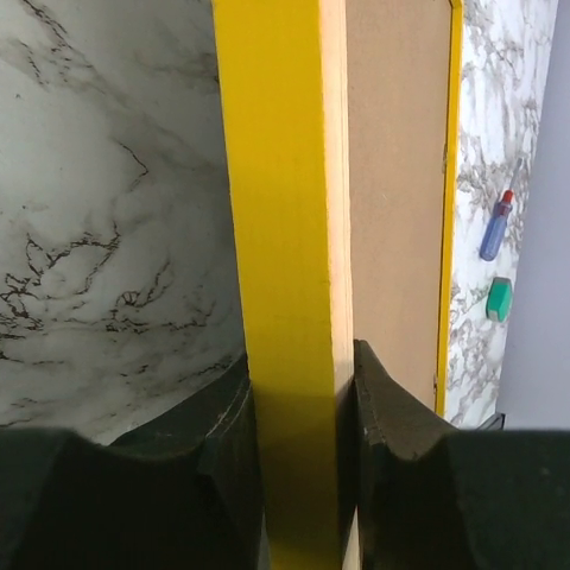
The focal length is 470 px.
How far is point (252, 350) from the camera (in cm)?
10.1
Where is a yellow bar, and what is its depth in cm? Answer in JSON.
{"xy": [283, 58], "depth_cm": 8.4}
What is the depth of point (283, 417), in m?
0.105
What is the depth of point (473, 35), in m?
0.433
